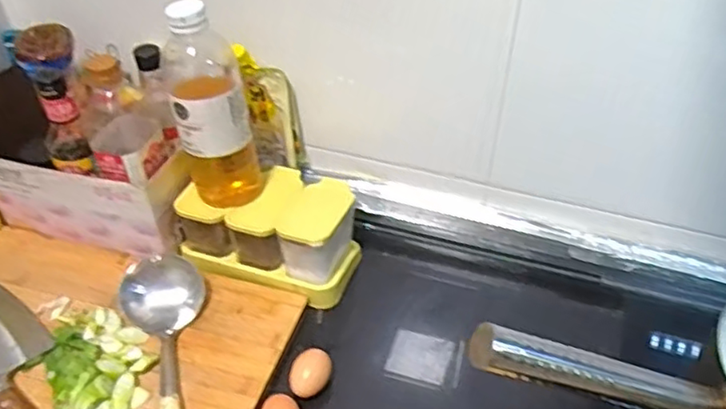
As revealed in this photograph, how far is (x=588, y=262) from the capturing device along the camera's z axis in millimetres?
782

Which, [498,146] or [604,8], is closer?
[604,8]

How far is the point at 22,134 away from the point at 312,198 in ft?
1.311

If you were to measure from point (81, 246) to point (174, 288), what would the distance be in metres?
0.175

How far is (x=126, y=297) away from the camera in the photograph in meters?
0.719

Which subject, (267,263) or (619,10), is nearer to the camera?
(619,10)

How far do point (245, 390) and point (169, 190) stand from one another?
256 millimetres

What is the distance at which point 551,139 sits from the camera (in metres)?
0.763

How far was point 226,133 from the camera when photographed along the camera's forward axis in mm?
705

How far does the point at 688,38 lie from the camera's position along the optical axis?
686mm

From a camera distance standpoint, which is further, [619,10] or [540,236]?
[540,236]

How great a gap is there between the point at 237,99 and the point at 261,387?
311 millimetres

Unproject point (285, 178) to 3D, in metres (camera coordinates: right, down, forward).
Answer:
(-0.097, -0.033, 0.806)

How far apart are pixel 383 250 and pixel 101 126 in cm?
39.3

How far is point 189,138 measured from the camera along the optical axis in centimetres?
70.2

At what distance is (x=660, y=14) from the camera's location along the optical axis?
679 millimetres

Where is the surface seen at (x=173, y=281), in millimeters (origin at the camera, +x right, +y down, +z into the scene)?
(-215, 88, 729)

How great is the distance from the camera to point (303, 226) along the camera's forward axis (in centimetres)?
74.2

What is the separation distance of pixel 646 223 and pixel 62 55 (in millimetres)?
745

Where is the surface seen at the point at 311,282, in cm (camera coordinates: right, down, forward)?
(-6.2, 9.5, 76.6)

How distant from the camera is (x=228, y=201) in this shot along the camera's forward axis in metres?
0.773
